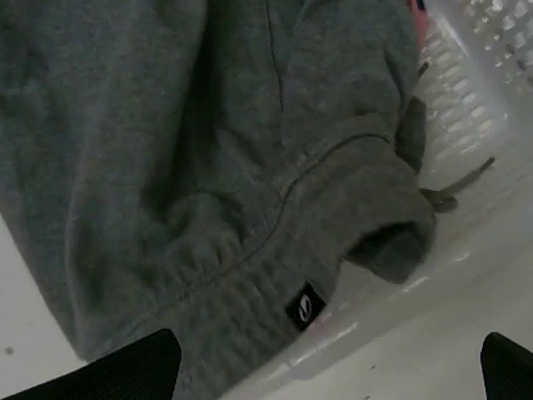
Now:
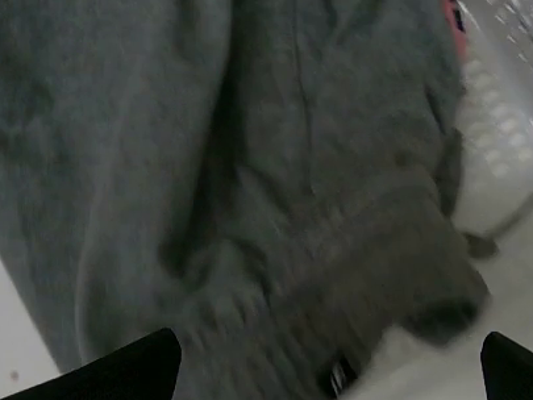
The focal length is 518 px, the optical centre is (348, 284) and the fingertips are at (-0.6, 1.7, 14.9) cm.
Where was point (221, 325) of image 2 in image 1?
[199, 265]
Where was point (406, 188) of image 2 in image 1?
[366, 136]
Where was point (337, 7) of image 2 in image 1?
out of view
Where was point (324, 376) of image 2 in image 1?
[293, 308]
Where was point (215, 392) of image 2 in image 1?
[193, 324]
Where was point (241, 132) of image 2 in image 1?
[219, 96]
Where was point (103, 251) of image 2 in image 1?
[90, 199]
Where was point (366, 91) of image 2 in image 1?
[332, 59]
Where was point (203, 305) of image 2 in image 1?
[183, 248]
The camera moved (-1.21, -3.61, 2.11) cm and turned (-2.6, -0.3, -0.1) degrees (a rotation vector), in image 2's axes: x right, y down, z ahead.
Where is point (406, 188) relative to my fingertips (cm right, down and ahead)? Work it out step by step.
Match in image 1: (366, 136)
Lens distortion: small
Corrected for the turn = (366, 136) rotated by (2.6, 0.3, 0.1) degrees = (369, 110)
Disparity in y = 110 - 188 = -78 px
Pixels from centre = 110 - 284 = -174 px
Depth = (focal length * move down - pixels from centre * move ahead) / disparity = (518 * (-3.61) - (-174) * 2.11) / (-78) = (-1869.98 - (-367.14)) / (-78) = -1502.84 / (-78) = 19.3 cm
Right of the camera = (x - centre x) * depth / focal length = (406 - 348) * 19.3 / 518 = 2.2 cm
Down from the camera = (y - centre y) * depth / focal length = (188 - 284) * 19.3 / 518 = -3.6 cm
From the fingertips = (right, down, depth) - fingertips = (2.2, -3.6, 19.3) - (-0.6, 1.7, 14.9) = (2.8, -5.3, 4.4) cm
Would closing now pinch that exact spot? no
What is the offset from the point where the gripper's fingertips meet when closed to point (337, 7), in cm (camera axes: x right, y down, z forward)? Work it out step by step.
Match in image 1: out of view, so can't triangulate
Depth: about 22.1 cm
Right of the camera: about -0.5 cm
Down from the camera: about -12.0 cm
From the fingertips = (right, down, depth) - fingertips = (-0.5, -12.0, 22.1) - (-0.6, 1.7, 14.9) = (0.1, -13.7, 7.2) cm
Would closing now pinch that exact spot? no
